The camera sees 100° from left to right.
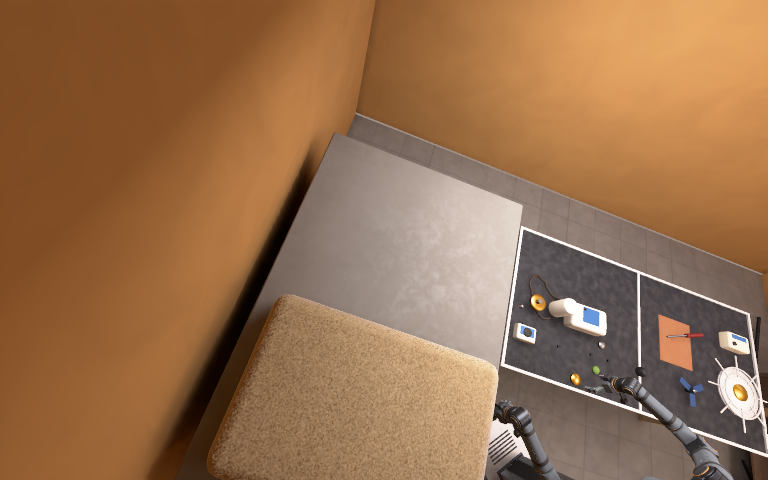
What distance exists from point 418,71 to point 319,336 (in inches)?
87.09

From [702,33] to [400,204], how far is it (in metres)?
1.963

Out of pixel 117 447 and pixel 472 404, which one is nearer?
pixel 117 447

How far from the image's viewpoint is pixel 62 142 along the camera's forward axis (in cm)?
44.5

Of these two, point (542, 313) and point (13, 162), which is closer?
point (13, 162)

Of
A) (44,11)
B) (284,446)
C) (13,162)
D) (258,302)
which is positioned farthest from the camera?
(258,302)

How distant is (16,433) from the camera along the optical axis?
1.788ft

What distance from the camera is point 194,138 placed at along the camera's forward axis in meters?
0.737

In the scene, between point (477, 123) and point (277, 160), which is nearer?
point (277, 160)

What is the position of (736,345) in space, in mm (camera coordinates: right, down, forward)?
(2323, 695, 2140)

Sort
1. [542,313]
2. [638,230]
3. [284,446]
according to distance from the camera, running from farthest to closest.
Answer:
1. [638,230]
2. [542,313]
3. [284,446]

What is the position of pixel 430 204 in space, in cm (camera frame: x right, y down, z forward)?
(24.7, -18.9, 172.8)

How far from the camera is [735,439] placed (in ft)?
6.518

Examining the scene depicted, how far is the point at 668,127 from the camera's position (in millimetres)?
2372

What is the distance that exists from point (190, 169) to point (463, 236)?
129.0 cm

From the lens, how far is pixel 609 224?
334.4cm

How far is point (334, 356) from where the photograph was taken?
1233mm

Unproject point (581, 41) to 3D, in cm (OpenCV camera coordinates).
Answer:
(123.8, -124.4, 203.5)

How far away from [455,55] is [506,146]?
1001 mm

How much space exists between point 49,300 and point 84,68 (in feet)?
1.178

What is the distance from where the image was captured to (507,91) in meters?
2.492

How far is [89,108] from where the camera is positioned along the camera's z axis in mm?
465

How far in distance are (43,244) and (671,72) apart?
2.982m
